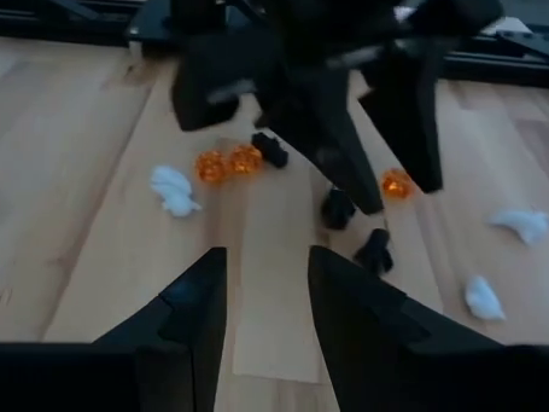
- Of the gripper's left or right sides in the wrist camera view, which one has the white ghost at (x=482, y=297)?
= right
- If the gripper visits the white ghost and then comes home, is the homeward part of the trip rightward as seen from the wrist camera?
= no
